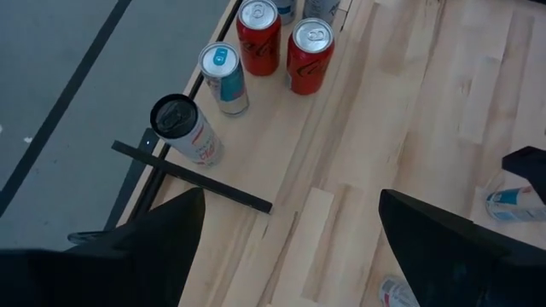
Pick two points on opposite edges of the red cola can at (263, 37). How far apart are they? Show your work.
True size ≈ 6.0 cm
Endpoints: (239, 37), (280, 37)
Size in the image = 280 - 239 = 41 px
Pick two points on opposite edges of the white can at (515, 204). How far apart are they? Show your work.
True size ≈ 5.1 cm
Endpoints: (515, 188), (515, 221)
Size in the image = 221 - 188 = 33 px
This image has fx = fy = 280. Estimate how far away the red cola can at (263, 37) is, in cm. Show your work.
Depth = focal length × true size / size in the image = 280 × 6.0 / 41 = 41.0 cm
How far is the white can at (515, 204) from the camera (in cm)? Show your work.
Depth = focal length × true size / size in the image = 280 × 5.1 / 33 = 43.3 cm
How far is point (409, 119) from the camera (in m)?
0.519
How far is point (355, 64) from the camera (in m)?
0.549
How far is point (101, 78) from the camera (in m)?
1.464
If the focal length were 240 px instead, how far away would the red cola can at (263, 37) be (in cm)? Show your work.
Depth = focal length × true size / size in the image = 240 × 6.0 / 41 = 35.1 cm
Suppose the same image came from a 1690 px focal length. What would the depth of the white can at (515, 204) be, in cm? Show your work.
Depth = focal length × true size / size in the image = 1690 × 5.1 / 33 = 261.2 cm
